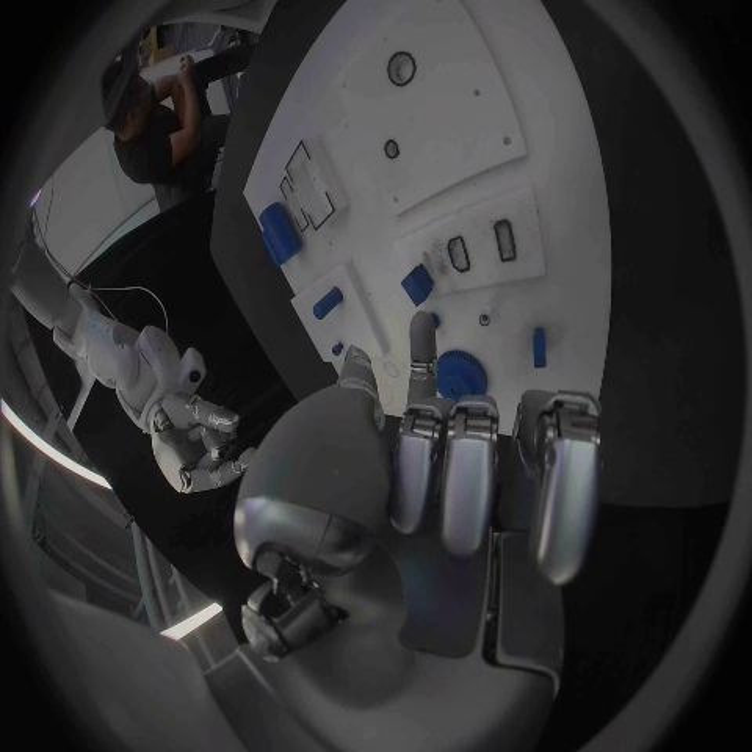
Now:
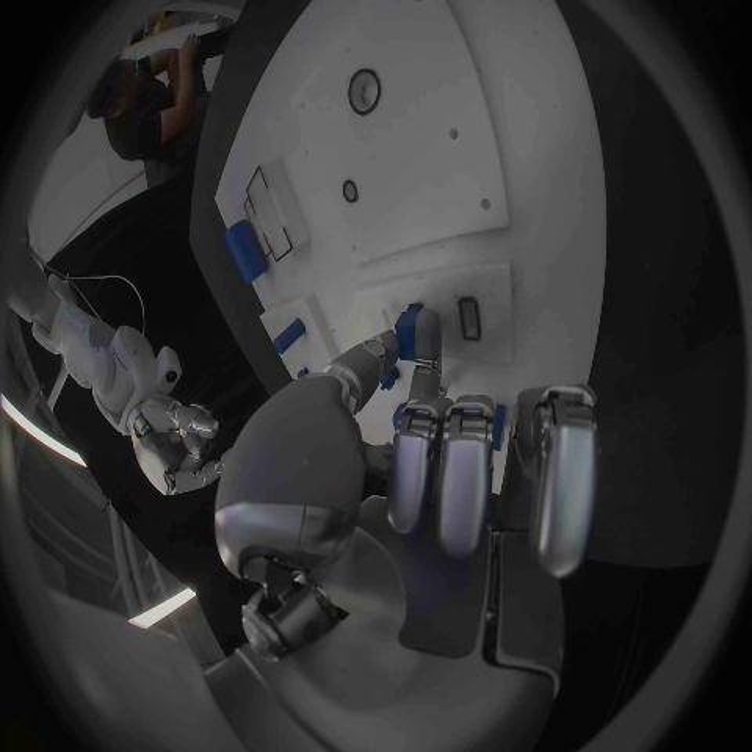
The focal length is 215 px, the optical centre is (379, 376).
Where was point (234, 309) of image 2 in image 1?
[259, 307]
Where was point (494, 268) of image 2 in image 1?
[520, 191]
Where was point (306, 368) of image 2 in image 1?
[340, 343]
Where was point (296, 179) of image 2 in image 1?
[335, 151]
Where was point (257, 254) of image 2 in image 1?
[291, 233]
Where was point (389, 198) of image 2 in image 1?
[427, 148]
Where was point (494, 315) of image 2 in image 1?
[525, 232]
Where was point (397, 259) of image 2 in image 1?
[435, 204]
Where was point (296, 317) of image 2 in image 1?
[333, 285]
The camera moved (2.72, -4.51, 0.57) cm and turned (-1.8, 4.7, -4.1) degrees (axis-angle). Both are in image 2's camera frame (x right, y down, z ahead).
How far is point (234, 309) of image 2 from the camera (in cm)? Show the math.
Match in image 1: (259, 307)
Lens distortion: too large to triangulate
Estimated depth: about 44.8 cm
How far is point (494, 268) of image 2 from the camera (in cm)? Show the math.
Match in image 1: (520, 191)
Lens distortion: too large to triangulate
Estimated depth: about 9.7 cm
